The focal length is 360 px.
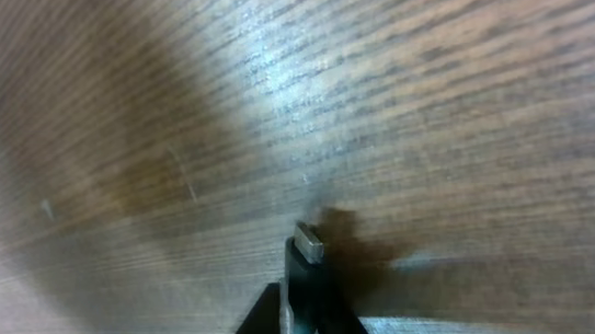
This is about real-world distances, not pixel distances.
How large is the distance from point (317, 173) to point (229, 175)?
0.085 ft

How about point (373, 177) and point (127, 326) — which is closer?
point (373, 177)

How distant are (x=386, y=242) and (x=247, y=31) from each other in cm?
5.7

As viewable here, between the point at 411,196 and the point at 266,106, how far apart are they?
3.8 cm

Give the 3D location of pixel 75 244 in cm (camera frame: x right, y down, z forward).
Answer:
(-9.4, 3.3, 15.1)

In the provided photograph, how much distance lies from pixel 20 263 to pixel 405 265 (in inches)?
7.96

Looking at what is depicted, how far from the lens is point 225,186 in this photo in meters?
0.098

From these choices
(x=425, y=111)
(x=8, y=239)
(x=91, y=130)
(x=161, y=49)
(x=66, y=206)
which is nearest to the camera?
(x=425, y=111)

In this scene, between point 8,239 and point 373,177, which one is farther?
point 8,239

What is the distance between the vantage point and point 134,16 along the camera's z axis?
0.090 m

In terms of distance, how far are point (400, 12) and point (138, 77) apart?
0.231 ft

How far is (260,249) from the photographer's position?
10.1 cm

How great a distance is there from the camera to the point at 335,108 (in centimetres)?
7.5

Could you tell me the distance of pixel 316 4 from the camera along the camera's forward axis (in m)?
0.068

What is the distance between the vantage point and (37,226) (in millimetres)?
160

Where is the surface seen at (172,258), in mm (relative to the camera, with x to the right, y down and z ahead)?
(-43, 32, 122)

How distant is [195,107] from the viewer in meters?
0.092

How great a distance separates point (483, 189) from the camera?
0.067m

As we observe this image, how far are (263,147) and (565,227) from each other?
2.51 inches

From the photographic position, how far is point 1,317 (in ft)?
0.775

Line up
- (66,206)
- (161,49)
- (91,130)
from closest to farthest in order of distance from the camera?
(161,49) → (91,130) → (66,206)

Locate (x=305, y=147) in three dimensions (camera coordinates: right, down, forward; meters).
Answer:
(0.002, -0.004, 0.082)

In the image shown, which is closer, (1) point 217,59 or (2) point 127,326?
(1) point 217,59
